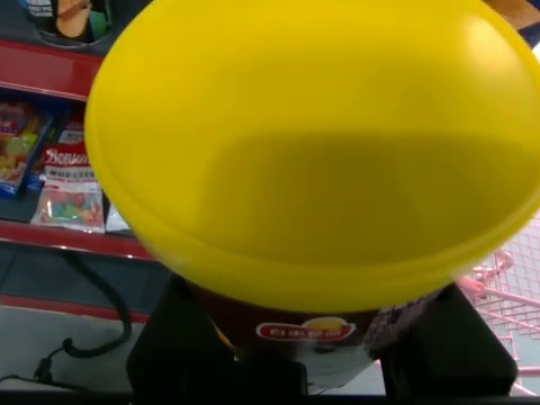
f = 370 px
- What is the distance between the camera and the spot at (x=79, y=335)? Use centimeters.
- About 99.5 cm from the camera.
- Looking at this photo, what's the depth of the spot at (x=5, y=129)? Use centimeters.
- Looks like 70.8 cm.
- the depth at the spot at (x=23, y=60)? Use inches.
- About 12.7 in.
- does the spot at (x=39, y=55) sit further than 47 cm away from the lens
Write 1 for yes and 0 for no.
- 0
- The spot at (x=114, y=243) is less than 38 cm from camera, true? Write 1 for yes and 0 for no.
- 0
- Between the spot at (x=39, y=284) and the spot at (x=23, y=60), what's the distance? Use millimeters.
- ~853 mm
